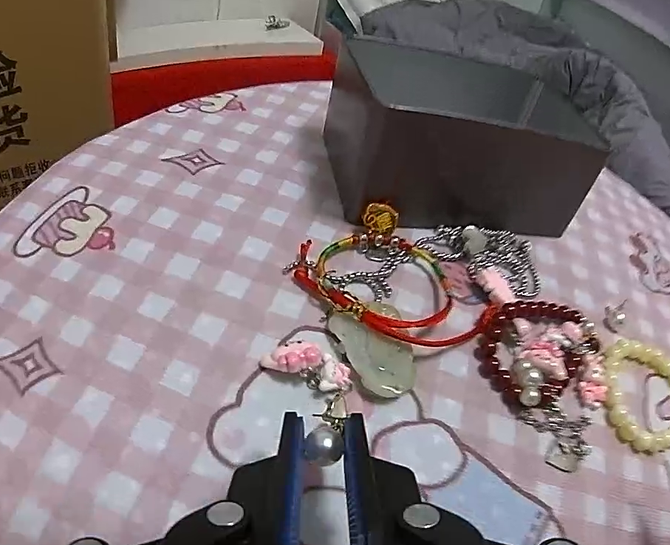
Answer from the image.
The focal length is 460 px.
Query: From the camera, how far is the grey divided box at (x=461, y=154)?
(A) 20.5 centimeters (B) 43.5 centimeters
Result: A
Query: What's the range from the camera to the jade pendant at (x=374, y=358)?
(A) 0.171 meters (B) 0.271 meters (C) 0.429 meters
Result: A
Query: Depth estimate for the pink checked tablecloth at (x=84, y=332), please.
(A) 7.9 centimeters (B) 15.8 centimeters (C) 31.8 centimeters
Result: B
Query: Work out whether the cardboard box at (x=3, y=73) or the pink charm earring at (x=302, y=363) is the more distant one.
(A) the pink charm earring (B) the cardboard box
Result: B
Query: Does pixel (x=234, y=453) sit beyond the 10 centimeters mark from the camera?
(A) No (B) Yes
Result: B
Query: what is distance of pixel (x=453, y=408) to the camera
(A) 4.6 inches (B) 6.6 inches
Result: B
